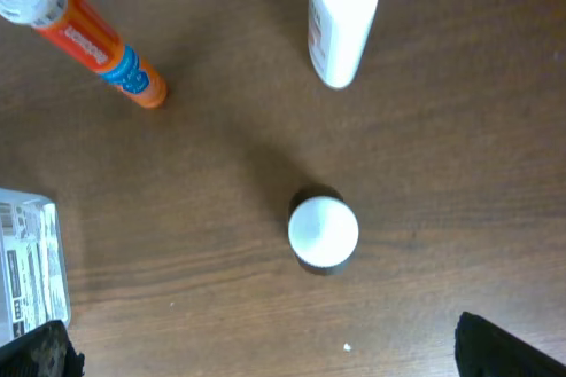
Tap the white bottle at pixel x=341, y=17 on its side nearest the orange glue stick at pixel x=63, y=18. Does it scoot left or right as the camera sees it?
right

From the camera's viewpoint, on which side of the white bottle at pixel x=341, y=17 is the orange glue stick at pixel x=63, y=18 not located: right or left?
right

